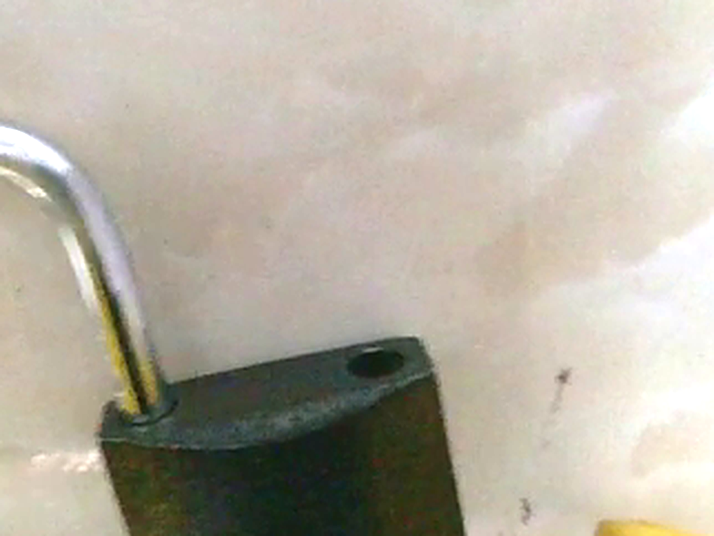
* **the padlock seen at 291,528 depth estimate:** 8.1 centimeters
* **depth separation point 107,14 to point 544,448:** 2.4 centimeters
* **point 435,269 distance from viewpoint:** 8.8 centimeters
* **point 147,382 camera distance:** 8.4 centimeters
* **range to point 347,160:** 8.3 centimeters
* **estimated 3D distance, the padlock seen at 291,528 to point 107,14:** 4.9 centimeters
